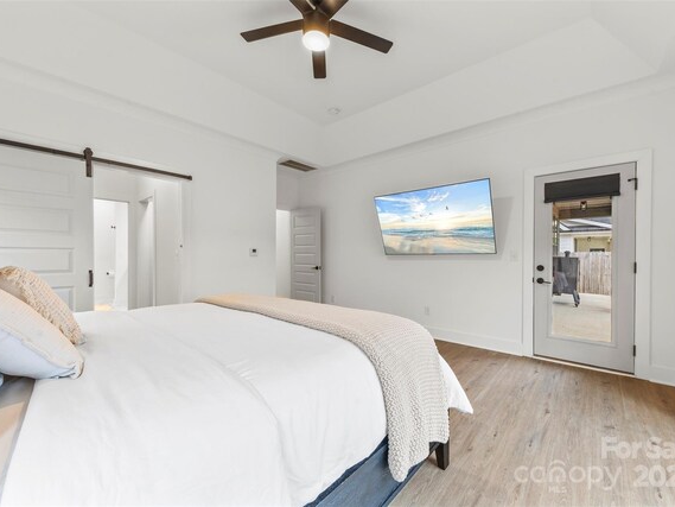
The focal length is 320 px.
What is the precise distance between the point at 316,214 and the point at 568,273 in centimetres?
365

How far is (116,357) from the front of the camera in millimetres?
1171

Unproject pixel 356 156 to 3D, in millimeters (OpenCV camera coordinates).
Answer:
(283, -1405, 4570)

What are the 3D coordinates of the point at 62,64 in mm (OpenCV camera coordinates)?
(-2217, -1522, 2606)

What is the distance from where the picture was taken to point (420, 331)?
5.20 ft

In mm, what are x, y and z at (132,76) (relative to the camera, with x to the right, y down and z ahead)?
(-1886, -1629, 2962)

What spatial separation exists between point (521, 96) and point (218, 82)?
3.15 meters

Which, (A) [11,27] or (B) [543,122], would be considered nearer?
(A) [11,27]

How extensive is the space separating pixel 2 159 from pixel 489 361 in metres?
4.66

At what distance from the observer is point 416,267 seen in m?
4.31

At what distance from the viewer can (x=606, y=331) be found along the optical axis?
2.94 meters

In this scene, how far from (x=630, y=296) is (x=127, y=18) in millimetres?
4968

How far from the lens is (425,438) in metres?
1.33

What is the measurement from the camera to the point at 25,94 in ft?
8.61

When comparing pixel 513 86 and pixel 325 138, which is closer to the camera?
pixel 513 86

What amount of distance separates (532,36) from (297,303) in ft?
10.1

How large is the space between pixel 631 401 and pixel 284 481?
2.79 meters

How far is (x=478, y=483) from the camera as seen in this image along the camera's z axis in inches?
60.7

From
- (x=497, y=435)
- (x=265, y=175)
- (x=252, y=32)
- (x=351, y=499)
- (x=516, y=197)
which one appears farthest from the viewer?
(x=265, y=175)

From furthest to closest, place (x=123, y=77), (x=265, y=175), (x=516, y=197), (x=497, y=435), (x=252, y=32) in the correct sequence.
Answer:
(x=265, y=175) > (x=516, y=197) > (x=123, y=77) > (x=252, y=32) > (x=497, y=435)

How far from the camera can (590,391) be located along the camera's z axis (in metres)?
2.50

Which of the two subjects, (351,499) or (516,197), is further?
(516,197)

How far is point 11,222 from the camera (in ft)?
8.53
